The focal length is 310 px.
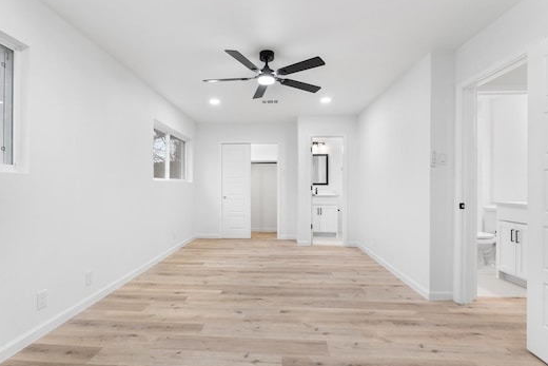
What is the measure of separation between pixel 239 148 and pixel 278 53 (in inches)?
149

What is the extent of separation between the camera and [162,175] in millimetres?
5000

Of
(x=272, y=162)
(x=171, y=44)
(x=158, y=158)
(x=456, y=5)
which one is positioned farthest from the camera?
(x=272, y=162)

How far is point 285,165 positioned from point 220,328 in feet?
15.0

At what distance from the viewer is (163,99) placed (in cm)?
471

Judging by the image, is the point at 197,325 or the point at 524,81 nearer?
the point at 197,325

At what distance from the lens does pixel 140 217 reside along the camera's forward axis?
3.87 meters

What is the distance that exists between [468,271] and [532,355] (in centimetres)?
99

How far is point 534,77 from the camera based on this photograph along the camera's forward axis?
2102 millimetres

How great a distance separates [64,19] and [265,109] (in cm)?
332

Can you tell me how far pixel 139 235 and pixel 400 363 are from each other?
10.4ft

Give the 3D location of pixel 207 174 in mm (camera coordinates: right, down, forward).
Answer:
(-1465, -178, 6714)

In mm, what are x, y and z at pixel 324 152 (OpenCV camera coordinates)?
(1221, -745, 7680)

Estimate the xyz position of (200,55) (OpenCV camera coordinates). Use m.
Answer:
(-0.75, -1.30, 3.19)

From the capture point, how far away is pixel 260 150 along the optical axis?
308 inches

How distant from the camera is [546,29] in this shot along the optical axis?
211cm

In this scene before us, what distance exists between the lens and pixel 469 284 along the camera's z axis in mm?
2962

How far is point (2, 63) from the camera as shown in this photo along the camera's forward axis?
209 cm

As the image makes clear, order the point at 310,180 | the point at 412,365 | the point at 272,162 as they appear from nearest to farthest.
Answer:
the point at 412,365, the point at 310,180, the point at 272,162

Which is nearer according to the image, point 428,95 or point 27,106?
point 27,106

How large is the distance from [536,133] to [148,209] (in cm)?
402

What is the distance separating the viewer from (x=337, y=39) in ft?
9.46

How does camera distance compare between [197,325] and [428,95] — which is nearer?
[197,325]
